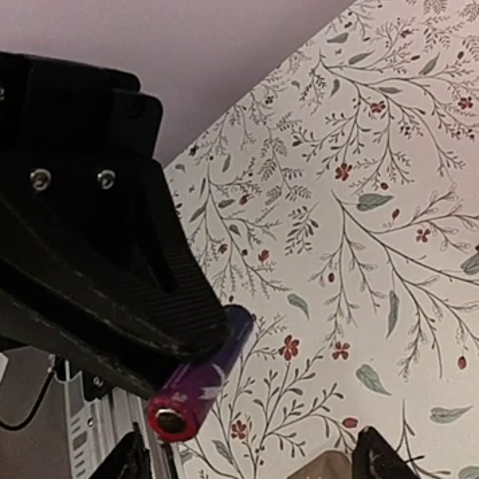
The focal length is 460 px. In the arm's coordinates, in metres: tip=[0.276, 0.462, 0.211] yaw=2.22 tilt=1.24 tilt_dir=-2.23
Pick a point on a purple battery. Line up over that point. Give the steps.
Purple battery: at (177, 409)
Going straight down, the gripper lands at: (249, 449)
Error right in the picture ≈ 0.007 m, after correcting for the viewing angle (in raw pixels, the point is left of the landing spot)
Error up in the picture ≈ 0.002 m
Picture right, in the arm's axes = (cos(yaw), sin(yaw)) = (cos(2.22), sin(2.22)) = (-0.605, 0.797)
Picture up, in the arm's axes = (-sin(yaw), cos(yaw)) = (-0.797, -0.605)
Move = error right × picture right + error up × picture up = 0.007 × (-0.605, 0.797) + 0.002 × (-0.797, -0.605) = (-0.006, 0.004) m
Target = tip + move = (0.276, 0.462) + (-0.006, 0.004) = (0.270, 0.466) m
Distance to move = √((-0.006)² + 0.004²) = 0.007 m
Lined up before the move (within 0.02 m)? 0.007 < 0.02, so yes
